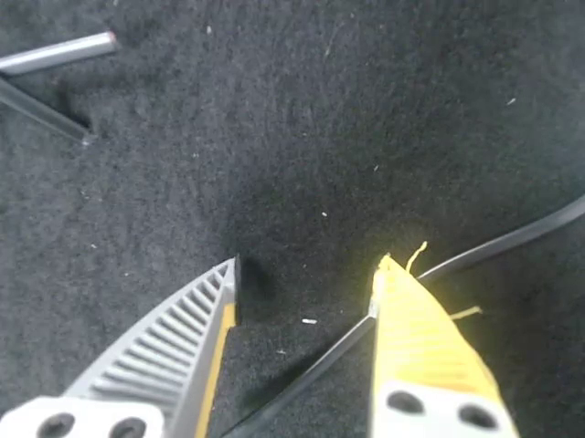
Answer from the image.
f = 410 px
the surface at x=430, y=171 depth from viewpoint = 0.122 metres
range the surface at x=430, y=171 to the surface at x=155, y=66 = 0.083 metres
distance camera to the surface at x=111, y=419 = 0.067 metres
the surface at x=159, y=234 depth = 0.121 metres
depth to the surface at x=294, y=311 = 0.126 metres
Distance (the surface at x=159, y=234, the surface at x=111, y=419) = 0.061 metres
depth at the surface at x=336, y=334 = 0.128 metres
